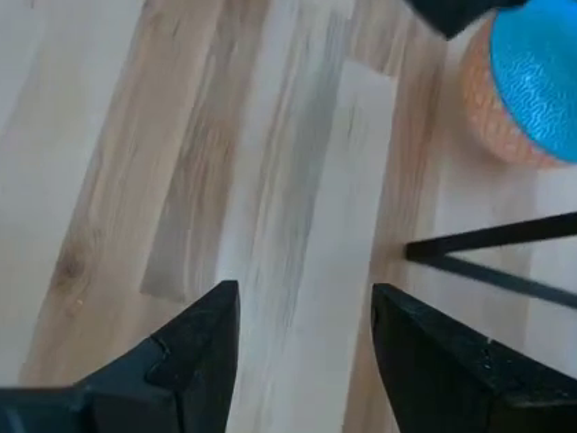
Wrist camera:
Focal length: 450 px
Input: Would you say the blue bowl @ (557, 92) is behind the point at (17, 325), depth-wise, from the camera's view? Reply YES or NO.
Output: YES
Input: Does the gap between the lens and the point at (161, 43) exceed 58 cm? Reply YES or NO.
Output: NO
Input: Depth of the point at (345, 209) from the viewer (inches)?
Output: 11.4 in
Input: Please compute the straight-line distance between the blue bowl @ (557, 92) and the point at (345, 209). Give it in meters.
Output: 0.157 m
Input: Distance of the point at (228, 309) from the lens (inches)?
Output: 3.5 in
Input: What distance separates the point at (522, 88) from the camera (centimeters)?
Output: 28.8 cm
